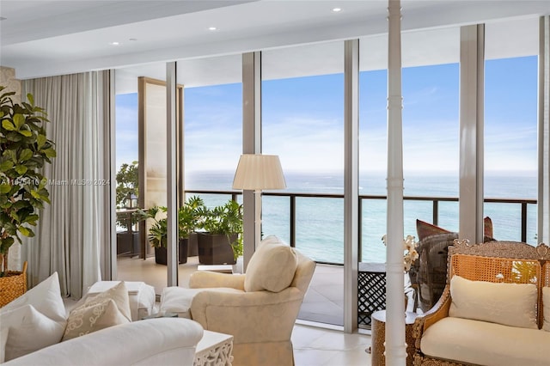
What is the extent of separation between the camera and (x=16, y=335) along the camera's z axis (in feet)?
5.78

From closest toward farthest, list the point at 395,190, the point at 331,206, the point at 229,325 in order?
the point at 395,190 < the point at 229,325 < the point at 331,206

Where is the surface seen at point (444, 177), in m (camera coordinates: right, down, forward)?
(1.33, -0.04, 3.96)

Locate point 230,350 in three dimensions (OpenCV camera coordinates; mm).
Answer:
(-232, 880, 2639)

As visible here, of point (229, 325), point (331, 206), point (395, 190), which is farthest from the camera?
point (331, 206)

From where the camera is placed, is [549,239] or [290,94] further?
[290,94]

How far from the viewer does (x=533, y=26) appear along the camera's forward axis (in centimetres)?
357

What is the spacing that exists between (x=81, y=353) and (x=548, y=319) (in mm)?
2648

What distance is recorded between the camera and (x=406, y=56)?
13.5ft

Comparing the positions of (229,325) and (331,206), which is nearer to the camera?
(229,325)

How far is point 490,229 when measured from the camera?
374 centimetres

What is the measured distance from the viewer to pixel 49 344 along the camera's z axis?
1.84 metres

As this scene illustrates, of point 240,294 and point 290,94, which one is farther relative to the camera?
point 290,94

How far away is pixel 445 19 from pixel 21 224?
14.4 feet

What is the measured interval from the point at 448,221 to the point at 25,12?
393 centimetres

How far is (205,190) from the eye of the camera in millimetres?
4973

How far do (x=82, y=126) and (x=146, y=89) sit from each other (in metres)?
0.85

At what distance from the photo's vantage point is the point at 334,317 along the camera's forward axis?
4.42 metres

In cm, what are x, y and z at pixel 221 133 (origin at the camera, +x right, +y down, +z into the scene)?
(-52, -48, 488)

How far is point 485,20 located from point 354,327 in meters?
2.61

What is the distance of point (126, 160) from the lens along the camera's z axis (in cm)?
544

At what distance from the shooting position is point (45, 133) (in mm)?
5199

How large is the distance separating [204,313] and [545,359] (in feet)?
6.44
